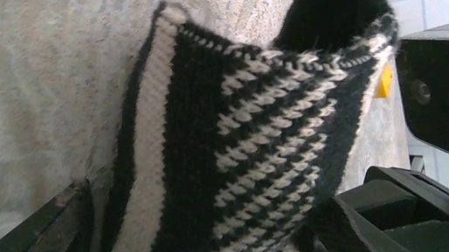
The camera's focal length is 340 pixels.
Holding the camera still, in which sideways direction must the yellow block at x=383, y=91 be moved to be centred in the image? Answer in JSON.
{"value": "left"}
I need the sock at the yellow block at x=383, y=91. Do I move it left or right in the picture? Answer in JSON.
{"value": "right"}
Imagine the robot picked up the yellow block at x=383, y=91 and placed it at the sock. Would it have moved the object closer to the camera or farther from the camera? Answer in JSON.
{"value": "closer"}
